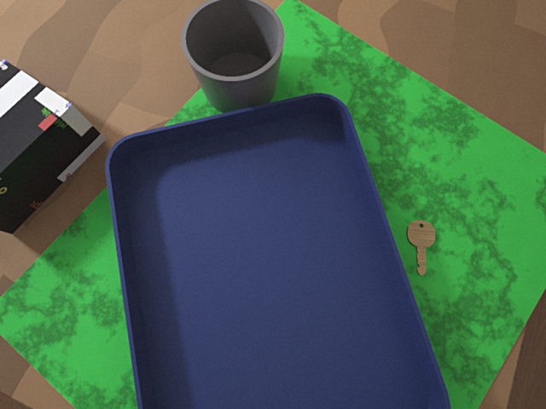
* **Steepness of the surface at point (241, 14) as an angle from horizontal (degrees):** 85°
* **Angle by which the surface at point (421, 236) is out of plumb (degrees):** 90°
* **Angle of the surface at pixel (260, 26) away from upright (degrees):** 5°
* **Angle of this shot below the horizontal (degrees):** 74°
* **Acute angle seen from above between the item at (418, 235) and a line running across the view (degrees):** 84°
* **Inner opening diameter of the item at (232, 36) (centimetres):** 8 cm
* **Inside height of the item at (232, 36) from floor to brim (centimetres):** 7 cm
